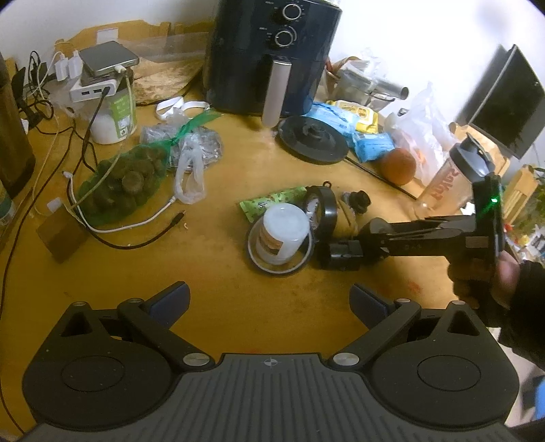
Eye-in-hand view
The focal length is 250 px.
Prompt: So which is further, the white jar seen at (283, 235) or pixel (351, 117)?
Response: The farther one is pixel (351, 117).

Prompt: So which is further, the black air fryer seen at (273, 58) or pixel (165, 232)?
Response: The farther one is the black air fryer seen at (273, 58).

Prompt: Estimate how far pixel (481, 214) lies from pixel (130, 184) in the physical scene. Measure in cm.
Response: ~41cm

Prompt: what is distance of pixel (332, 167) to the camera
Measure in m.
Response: 0.47m from the camera.

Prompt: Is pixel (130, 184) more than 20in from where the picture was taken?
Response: No.

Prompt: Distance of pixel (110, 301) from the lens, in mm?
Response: Roughly 243mm.

